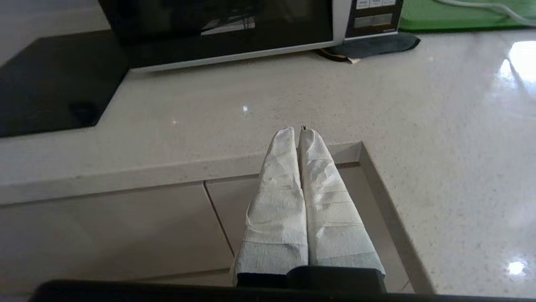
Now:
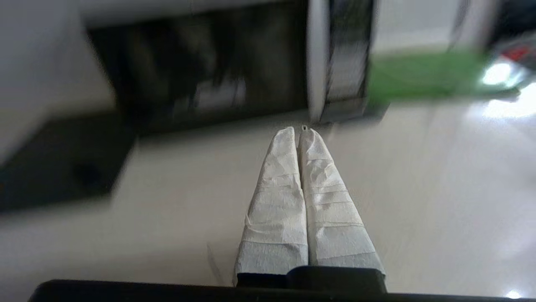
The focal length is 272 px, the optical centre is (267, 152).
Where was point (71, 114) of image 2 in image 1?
[62, 38]
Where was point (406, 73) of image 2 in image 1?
out of view
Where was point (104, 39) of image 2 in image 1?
out of view
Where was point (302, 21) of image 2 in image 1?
out of view
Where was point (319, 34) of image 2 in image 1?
out of view
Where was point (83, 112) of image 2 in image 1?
[74, 36]
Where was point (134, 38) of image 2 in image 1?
out of view
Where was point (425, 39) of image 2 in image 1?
out of view
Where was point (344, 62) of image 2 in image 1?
out of view
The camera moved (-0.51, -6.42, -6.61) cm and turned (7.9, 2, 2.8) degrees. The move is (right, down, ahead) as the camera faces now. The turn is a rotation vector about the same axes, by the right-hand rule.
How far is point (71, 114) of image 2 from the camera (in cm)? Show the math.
In image 1: (62, 38)
Lens distortion: small
Without the rotation = (62, 38) rotated by (-7.9, -2, -2.8) degrees = (52, 87)
Shift in y = 87 - 114 = -27 px
Pixels from centre = 87 - 152 = -65 px
Depth = (focal length × move down - pixels from centre × move ahead) / shift = (272 × (-6.42) - (-65) × (-6.61)) / (-27) = (-1746.24 - 429.65) / (-27) = -2175.89 / (-27) = 80.6 cm
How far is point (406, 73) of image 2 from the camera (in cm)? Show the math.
In image 1: out of view, so can't triangulate
Estimated depth ≈ 72.6 cm
